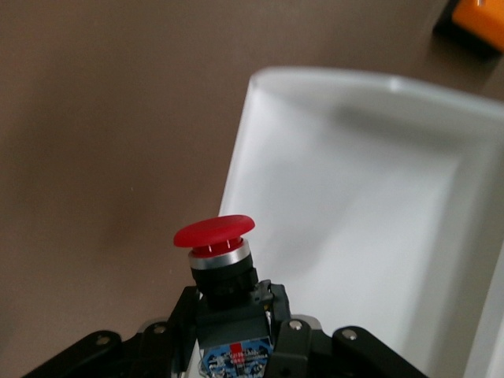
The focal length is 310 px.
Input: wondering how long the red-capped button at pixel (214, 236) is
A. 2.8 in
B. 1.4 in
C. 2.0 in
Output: B.
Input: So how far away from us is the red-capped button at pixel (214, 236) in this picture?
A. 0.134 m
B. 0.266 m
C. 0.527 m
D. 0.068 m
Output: A.
